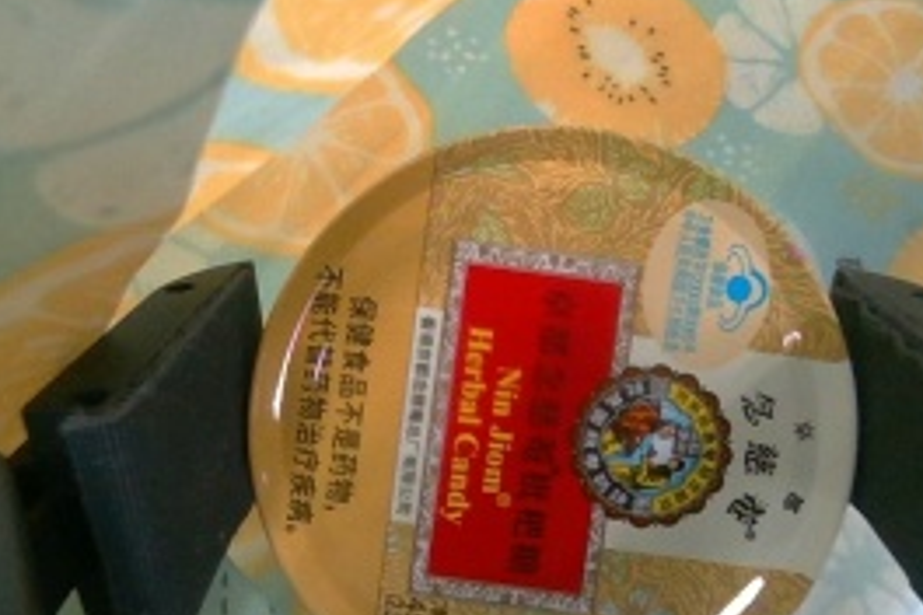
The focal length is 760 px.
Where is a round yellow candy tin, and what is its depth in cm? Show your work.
Position in the image: (554, 431)
Opposite edges: (263, 343), (844, 510)
Size in pixels = sqrt((844 - 263)^2 + (510 - 343)^2) = 605 px
True size ≈ 6.4 cm
Distance from the camera = focal length * true size / size in pixels = 760 * 6.4 / 605 = 8.0 cm
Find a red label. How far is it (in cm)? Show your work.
Position in the image: (536, 319)
Opposite edges: (505, 582), (545, 273)
Size in pixels = sqrt((545 - 505)^2 + (582 - 273)^2) = 312 px
True size ≈ 3.3 cm
Distance from the camera = focal length * true size / size in pixels = 760 * 3.3 / 312 = 8.0 cm
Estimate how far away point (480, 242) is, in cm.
8.0
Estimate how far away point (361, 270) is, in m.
0.08
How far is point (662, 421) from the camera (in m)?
0.08
